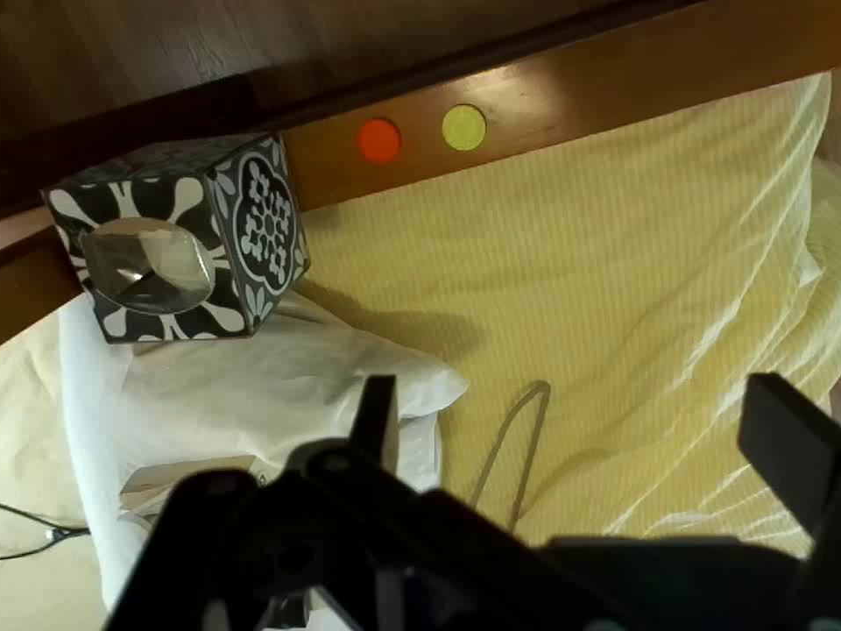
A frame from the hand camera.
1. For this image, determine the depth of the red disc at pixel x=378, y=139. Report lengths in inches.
~20.5 inches.
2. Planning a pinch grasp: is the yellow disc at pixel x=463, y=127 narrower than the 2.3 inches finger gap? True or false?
True.
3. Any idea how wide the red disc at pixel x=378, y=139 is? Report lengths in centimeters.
~3.7 centimeters.
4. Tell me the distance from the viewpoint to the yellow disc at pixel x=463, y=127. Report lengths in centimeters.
~50.6 centimeters.
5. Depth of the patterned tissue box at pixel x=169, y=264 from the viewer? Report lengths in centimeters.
~46.7 centimeters.
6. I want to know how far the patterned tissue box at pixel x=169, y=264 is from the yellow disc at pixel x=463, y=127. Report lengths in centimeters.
~24.4 centimeters.
